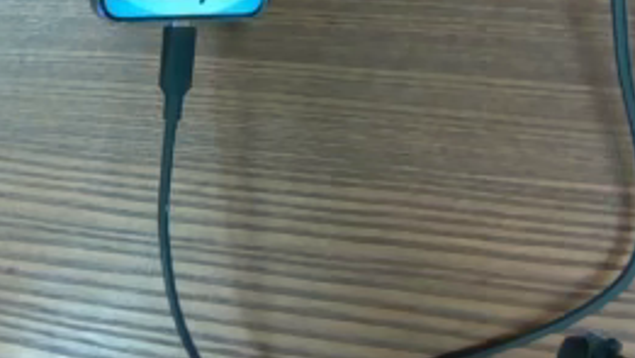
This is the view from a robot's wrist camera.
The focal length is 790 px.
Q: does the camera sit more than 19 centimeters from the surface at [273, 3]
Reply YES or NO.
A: YES
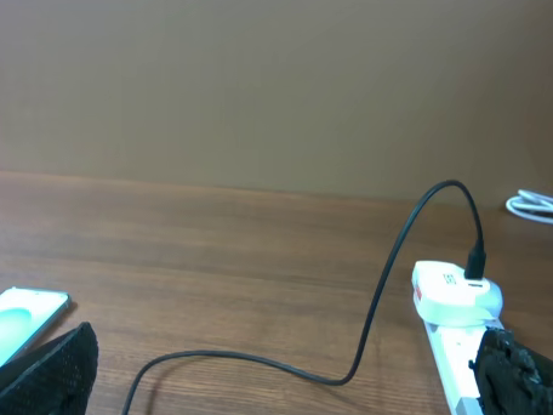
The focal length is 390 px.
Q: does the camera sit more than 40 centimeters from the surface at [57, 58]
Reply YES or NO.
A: YES
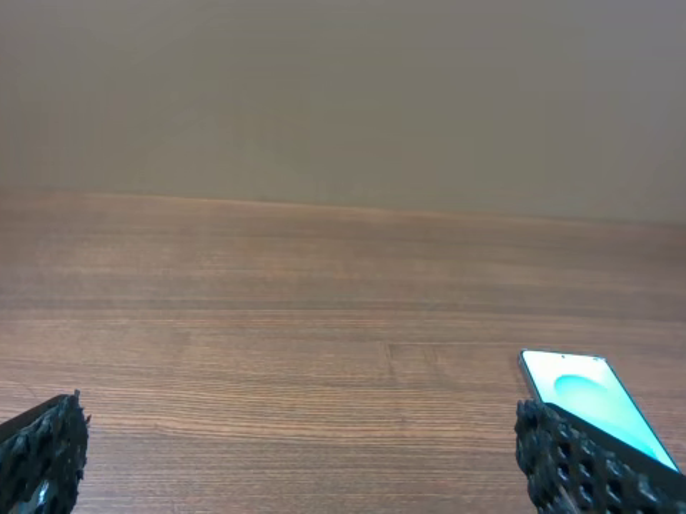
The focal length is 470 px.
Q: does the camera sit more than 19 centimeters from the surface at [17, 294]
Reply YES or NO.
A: YES
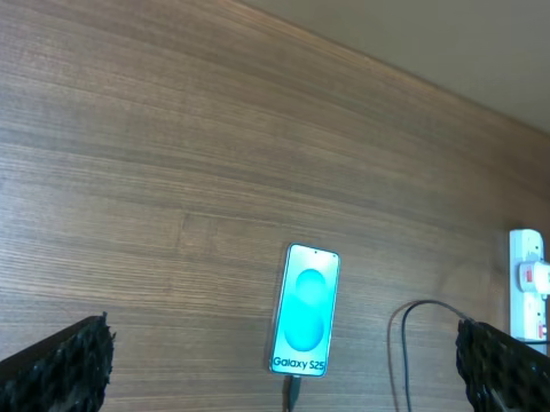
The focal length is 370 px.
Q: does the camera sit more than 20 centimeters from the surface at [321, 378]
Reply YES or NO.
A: YES
